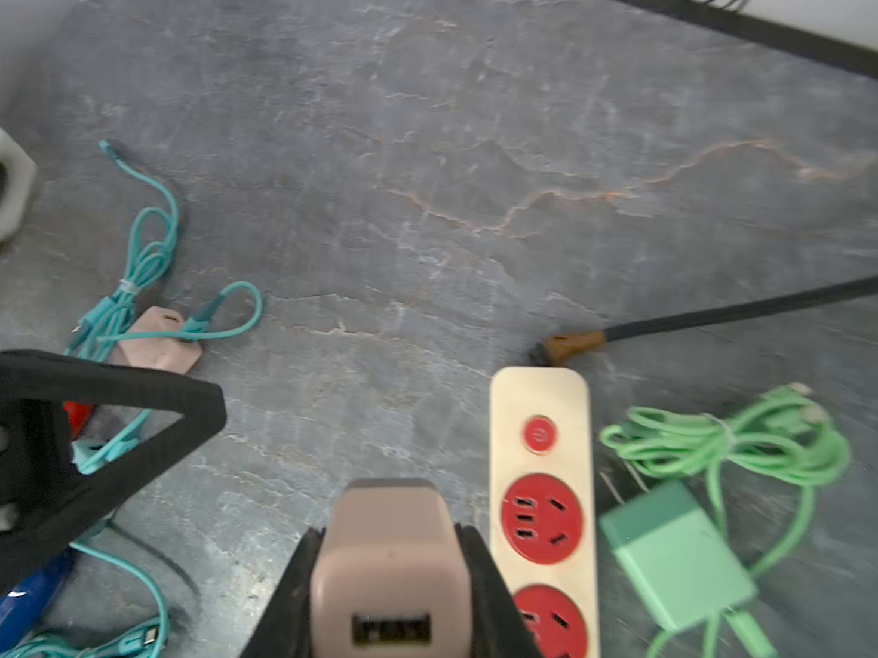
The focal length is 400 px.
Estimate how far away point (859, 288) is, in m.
0.20
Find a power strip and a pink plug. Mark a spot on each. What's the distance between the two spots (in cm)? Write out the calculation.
Power strip: pixel (539, 399), depth ≈ 20.0 cm
Pink plug: pixel (388, 584), depth ≈ 6.4 cm
Difference across the image ≈ 7.5 cm
Depth difference = 20.0 - 6.4 = 13.6 cm
Total distance = sqrt(difference across the image^2 + depth difference^2) = sqrt(7.5^2 + 13.6^2) = 15.5 cm
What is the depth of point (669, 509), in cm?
17.9
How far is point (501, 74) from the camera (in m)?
0.27
